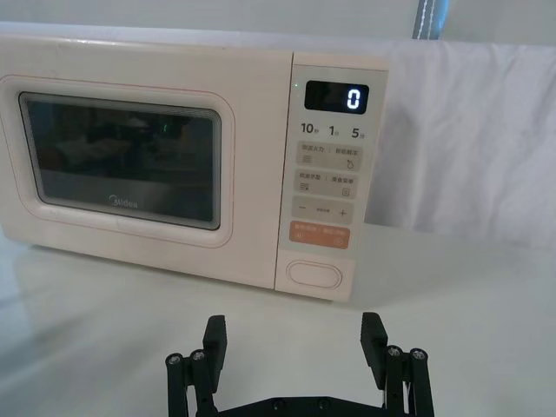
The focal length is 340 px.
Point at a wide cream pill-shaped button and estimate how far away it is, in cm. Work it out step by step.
Position in the image: (314, 274)
Endpoints: (286, 270), (341, 278)
Apparent size = sqrt((341 - 286)^2 + (278 - 270)^2) = 56 px
Physical size: about 5.7 cm
Distance from the camera = focal length * physical size / apparent size = 340 * 5.7 / 56 = 34.6 cm
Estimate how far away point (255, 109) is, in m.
0.304
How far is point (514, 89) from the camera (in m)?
0.540
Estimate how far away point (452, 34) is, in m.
0.683
